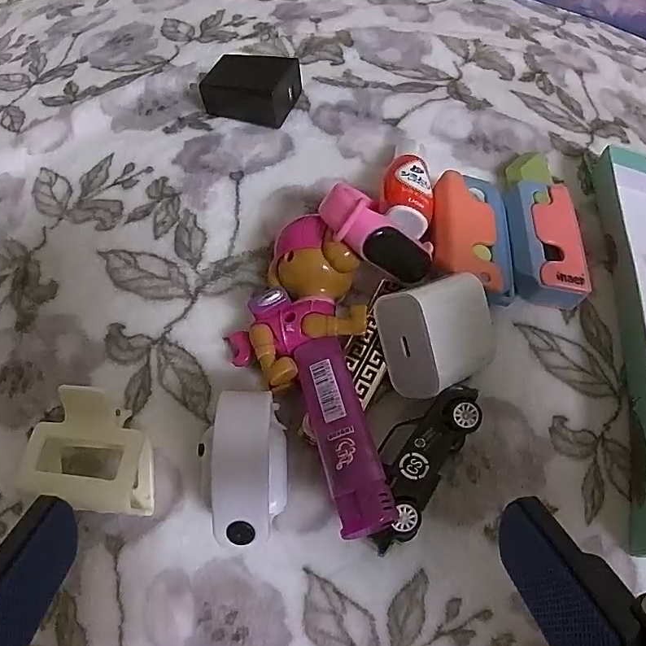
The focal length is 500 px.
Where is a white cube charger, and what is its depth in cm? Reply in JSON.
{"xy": [434, 340], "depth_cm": 18.1}
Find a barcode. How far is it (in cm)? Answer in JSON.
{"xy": [328, 391], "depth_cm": 18.7}
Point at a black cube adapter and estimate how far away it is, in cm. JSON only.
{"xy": [251, 89], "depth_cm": 25.8}
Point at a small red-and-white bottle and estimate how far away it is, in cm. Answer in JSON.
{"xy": [410, 185], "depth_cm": 22.4}
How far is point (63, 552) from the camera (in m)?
0.096
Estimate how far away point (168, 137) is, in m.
0.282
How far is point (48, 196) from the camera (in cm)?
26.8
